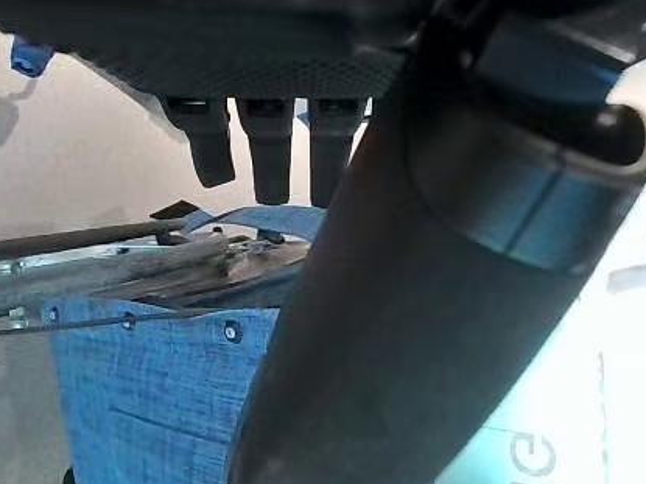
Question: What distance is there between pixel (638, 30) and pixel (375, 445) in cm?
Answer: 5.6 cm

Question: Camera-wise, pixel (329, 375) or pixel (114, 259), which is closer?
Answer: pixel (329, 375)

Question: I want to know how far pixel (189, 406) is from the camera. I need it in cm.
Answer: 35.3 cm

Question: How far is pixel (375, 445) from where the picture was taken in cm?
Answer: 6.3 cm

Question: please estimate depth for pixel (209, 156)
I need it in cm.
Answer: 15.5 cm

